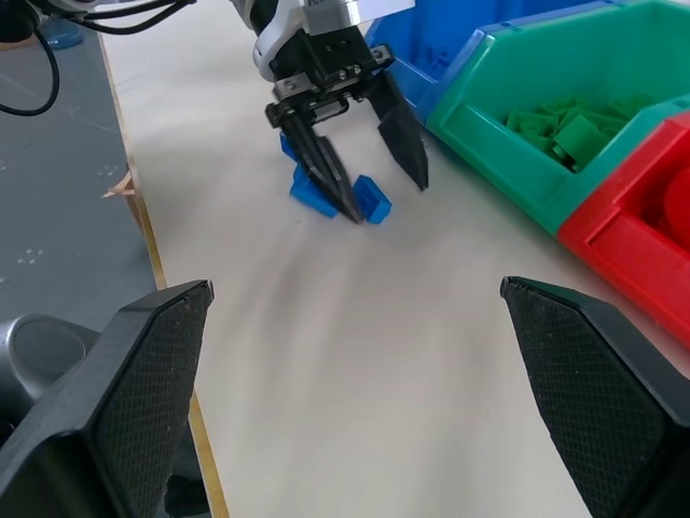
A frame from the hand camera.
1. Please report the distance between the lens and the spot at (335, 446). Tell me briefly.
16.7 centimetres, roughly.
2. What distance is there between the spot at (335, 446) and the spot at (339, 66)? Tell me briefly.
Looks like 19.3 centimetres.
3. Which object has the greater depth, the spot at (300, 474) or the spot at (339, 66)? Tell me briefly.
I think the spot at (339, 66).
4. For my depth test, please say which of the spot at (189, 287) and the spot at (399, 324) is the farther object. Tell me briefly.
It would be the spot at (399, 324).
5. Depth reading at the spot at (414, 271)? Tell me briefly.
Estimated at 22.9 centimetres.
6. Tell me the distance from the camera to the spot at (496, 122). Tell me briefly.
Its depth is about 24.7 centimetres.
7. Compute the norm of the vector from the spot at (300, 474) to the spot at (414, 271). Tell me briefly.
I'd say 11.5 centimetres.
